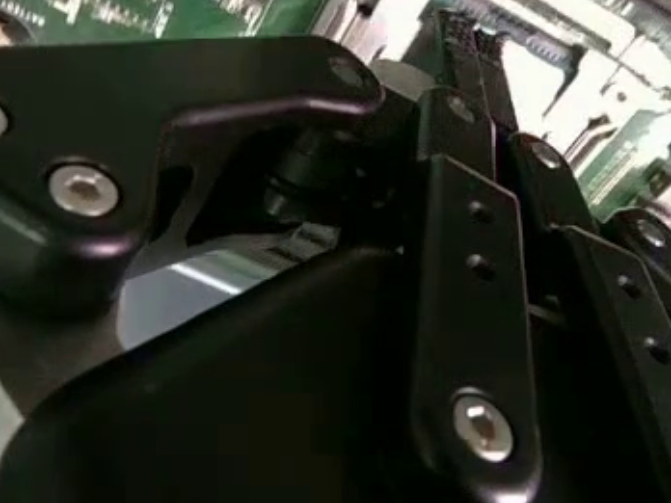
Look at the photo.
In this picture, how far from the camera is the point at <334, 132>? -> 4.5 in
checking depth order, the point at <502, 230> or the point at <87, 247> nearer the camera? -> the point at <87, 247>
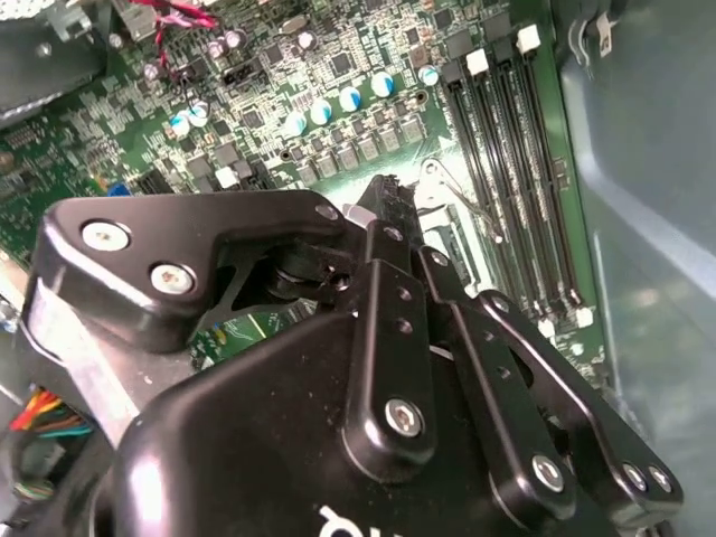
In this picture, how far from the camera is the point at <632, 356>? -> 9.1 in
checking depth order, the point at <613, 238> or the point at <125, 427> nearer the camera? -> the point at <125, 427>
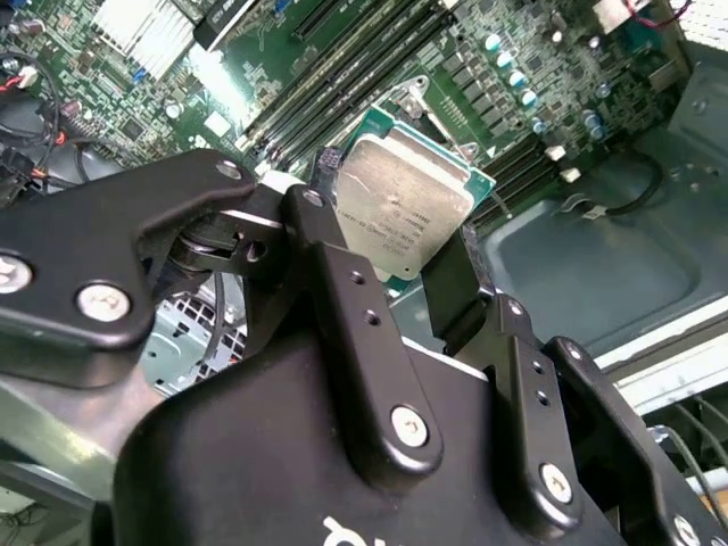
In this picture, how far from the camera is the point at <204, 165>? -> 4.0 in
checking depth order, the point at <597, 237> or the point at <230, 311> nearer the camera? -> the point at <597, 237>
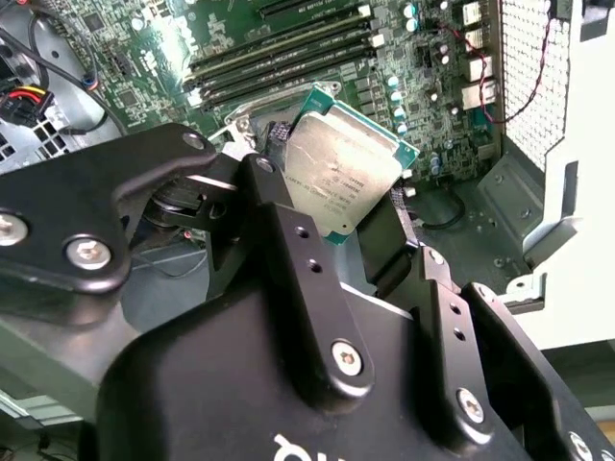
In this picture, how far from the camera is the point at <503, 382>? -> 4.2 in
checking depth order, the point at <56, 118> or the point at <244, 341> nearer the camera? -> the point at <244, 341>
